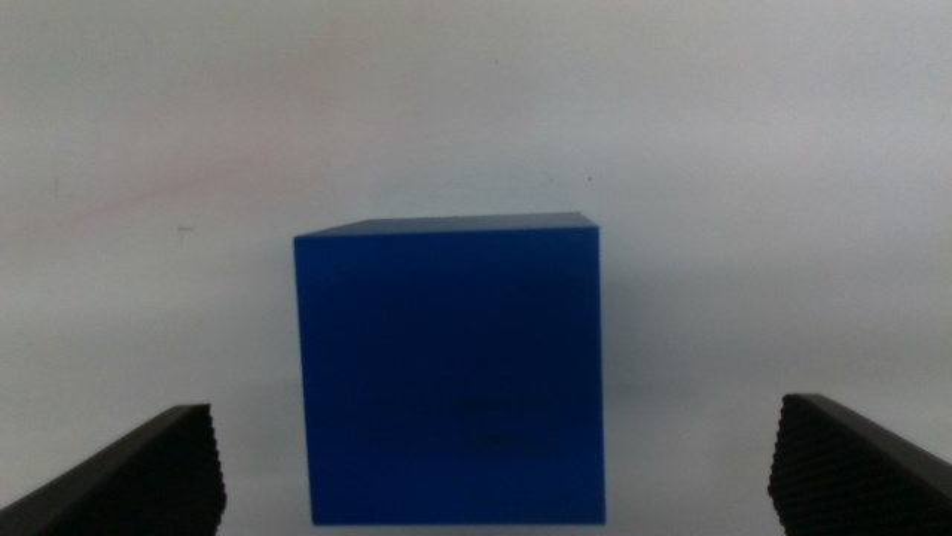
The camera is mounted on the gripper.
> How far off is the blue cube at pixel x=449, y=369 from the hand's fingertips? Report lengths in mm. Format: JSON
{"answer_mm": 21}
